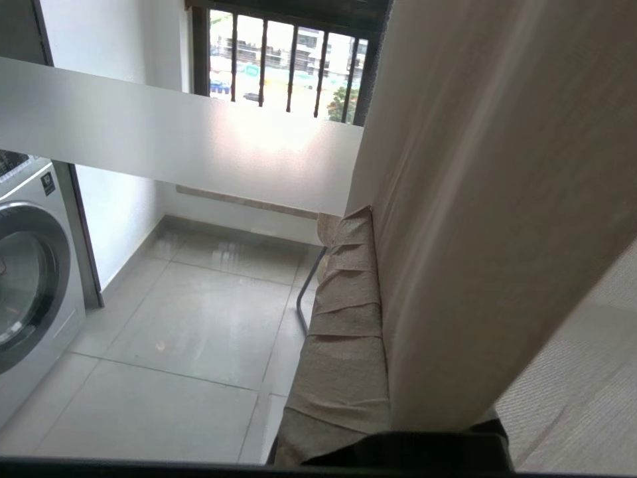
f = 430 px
Prompt: I need the actual distance from the spot at pixel (148,70) to the spot at pixel (188,406), not the on-screen one. Use a full sentence.
Response: The direct distance between the spot at pixel (148,70) and the spot at pixel (188,406) works out to 4.3ft.

Prompt: Which sits in front relative to the camera, the spot at pixel (137,266) or the spot at pixel (86,306)? Use a full sentence.
Response: In the comparison between the spot at pixel (137,266) and the spot at pixel (86,306), the closer to the camera is the spot at pixel (86,306).

Prompt: So how far away from us is the spot at pixel (355,95) in this picture? Use a full sentence.
Response: Along the camera's viewing axis, the spot at pixel (355,95) is 6.0ft out.

Prompt: What is the distance between the camera and the spot at pixel (246,397)? Use a full sentence.
Response: The distance between the lens and the spot at pixel (246,397) is 4.9ft.

Prompt: Let me know the depth of the spot at pixel (188,406). Use a full sentence.
Response: Along the camera's viewing axis, the spot at pixel (188,406) is 4.8ft out.

Prompt: How much distance separates the camera from the spot at pixel (152,58)? Use a full sentence.
Response: Seen from the camera, the spot at pixel (152,58) lies at a depth of 5.7ft.

Prompt: Estimate the distance between the camera and the spot at pixel (148,70). Use a full sentence.
Response: The spot at pixel (148,70) sits 5.7ft from the camera.

